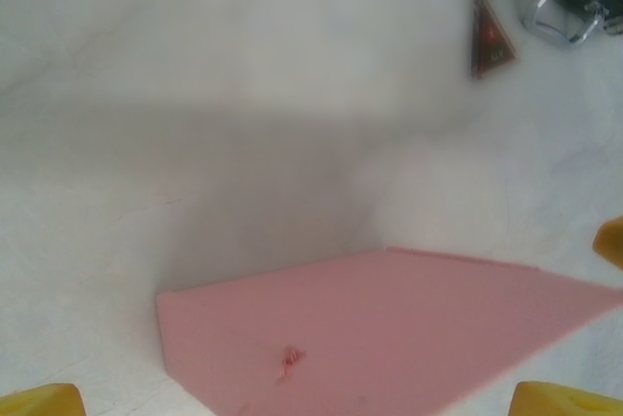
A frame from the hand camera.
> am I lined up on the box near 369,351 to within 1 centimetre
No.
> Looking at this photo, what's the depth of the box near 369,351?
About 14.3 centimetres.
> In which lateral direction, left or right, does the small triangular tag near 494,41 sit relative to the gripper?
Right.
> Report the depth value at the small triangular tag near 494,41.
About 37.2 centimetres.
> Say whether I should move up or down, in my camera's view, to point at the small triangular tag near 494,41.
Up.
